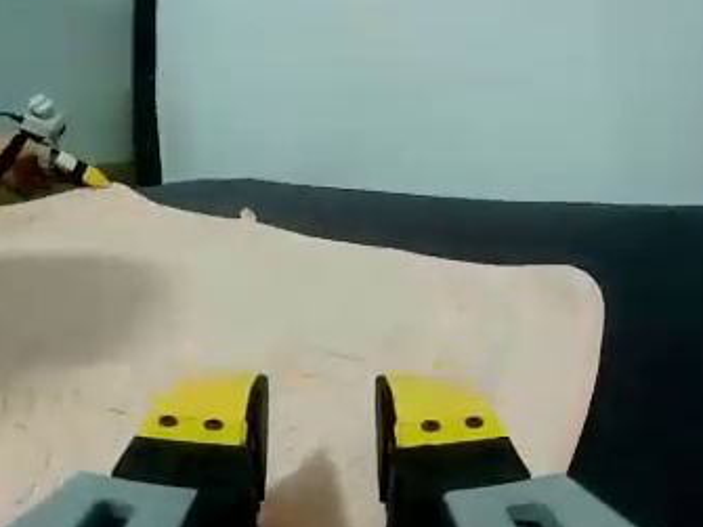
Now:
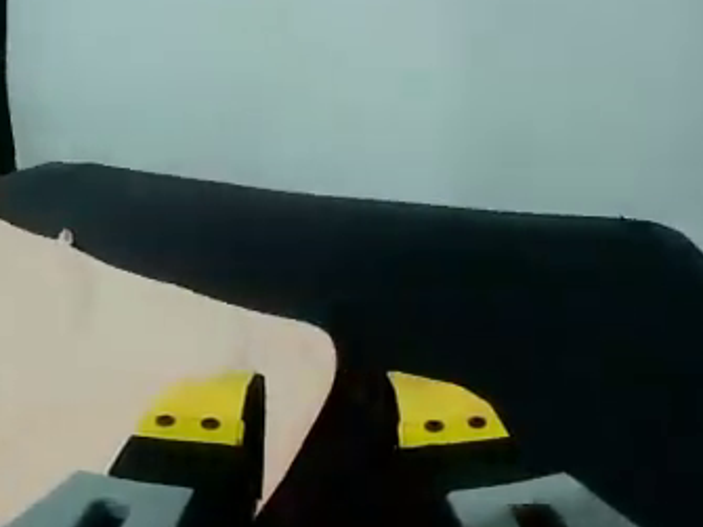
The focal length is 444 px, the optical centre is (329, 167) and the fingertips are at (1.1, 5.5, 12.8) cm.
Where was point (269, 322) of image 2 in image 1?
[508, 273]
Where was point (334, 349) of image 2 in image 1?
[597, 295]
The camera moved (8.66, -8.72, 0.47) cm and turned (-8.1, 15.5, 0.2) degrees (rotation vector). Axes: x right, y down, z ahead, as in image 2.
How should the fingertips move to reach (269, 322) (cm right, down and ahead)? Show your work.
Match in image 1: (508, 273)
Lens distortion: large, but it has little effect on this depth
Without the rotation = (508, 273) rotated by (8.1, -15.5, -0.2) degrees = (377, 203)
Parallax in y = 203 - 322 = -119 px
Pixels from centre = 203 - 167 = 36 px
Depth = (focal length * move down - pixels from centre * move ahead) / parallax = (444 * (-8.72) - 36 * 0.47) / (-119) = (-3871.68 - 16.92) / (-119) = -3888.6 / (-119) = 32.7 cm
Right of the camera: about -4.6 cm
Down from the camera: about 12.0 cm
From the fingertips = (right, down, depth) - fingertips = (-4.6, 12.0, 32.7) - (1.1, 5.5, 12.8) = (-5.7, 6.5, 19.9) cm
Between the fingers? no
